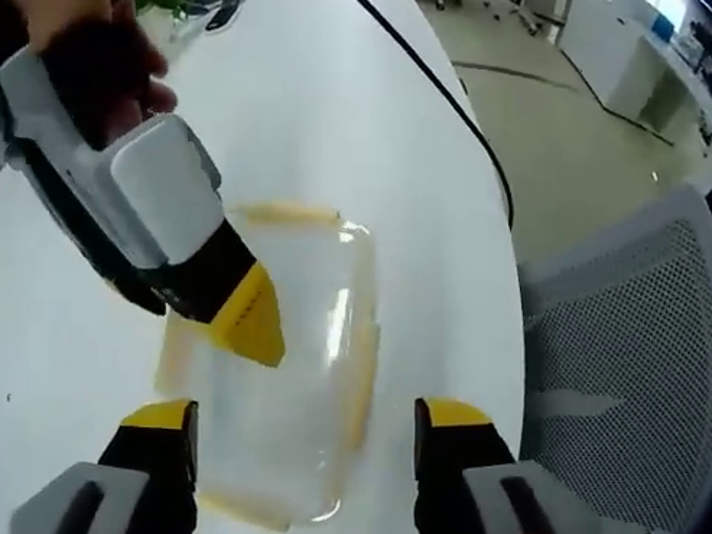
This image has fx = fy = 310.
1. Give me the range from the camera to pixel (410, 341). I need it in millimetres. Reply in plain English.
Seen from the camera, pixel (410, 341) lies at a depth of 218 mm.
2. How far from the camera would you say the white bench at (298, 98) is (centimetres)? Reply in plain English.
Measured from the camera, the white bench at (298, 98) is 30.7 cm away.
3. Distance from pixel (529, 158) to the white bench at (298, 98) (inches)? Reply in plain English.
Pixel (529, 158) lies at a distance from the white bench at (298, 98) of about 53.6 in.
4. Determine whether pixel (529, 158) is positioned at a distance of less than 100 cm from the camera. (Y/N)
N
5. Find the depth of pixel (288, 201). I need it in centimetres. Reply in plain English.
The camera is separated from pixel (288, 201) by 25.9 cm.
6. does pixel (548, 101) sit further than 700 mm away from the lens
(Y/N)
Y
